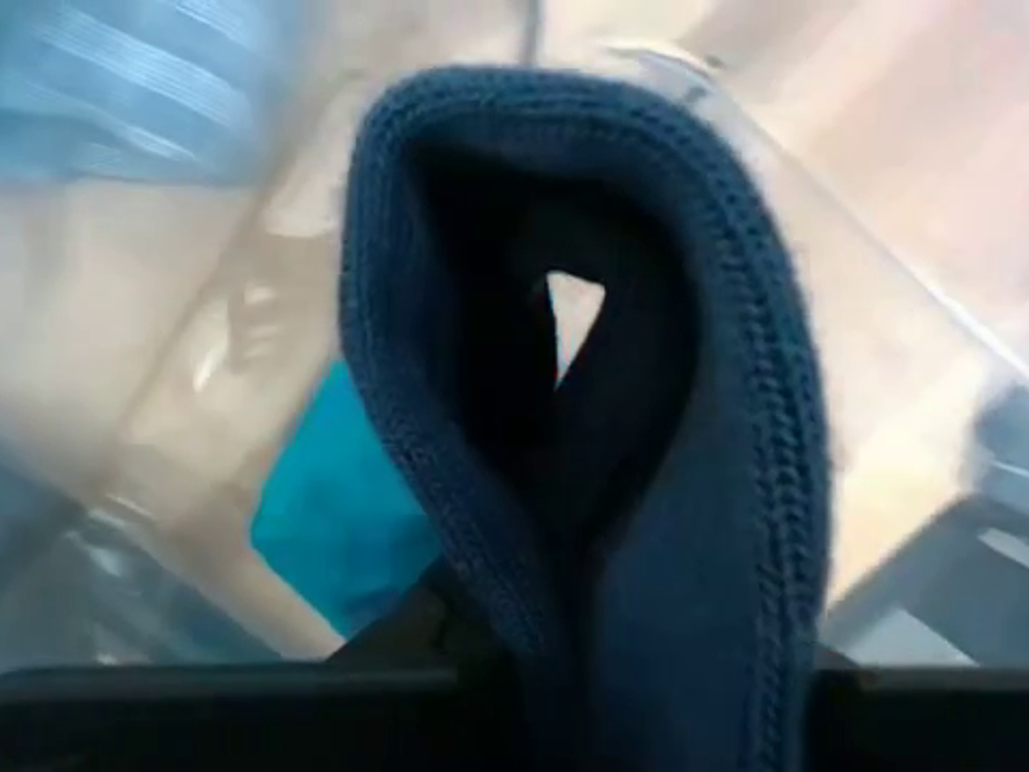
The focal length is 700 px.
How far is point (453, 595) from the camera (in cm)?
7.1
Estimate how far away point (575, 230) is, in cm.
7.0
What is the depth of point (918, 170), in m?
0.21
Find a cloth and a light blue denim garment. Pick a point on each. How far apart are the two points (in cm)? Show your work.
Cloth: pixel (654, 661), depth ≈ 5.7 cm
Light blue denim garment: pixel (189, 93), depth ≈ 17.4 cm
Difference in the image plane ≈ 13.1 cm
Depth difference = 17.4 - 5.7 = 11.7 cm
Distance = √(difference in the image plane² + depth difference²) = √(13.1² + 11.7²) = 17.6 cm
